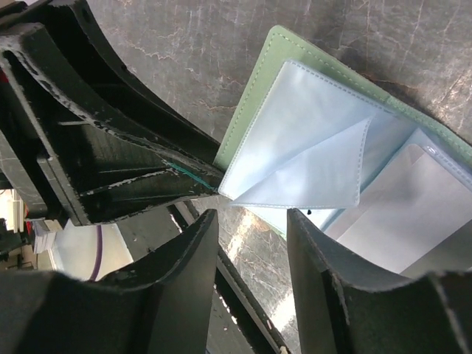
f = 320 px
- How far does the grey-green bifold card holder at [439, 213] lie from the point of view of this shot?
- 0.135 metres from the camera.
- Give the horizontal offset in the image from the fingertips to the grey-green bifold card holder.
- 0.080 metres to the right, approximately.
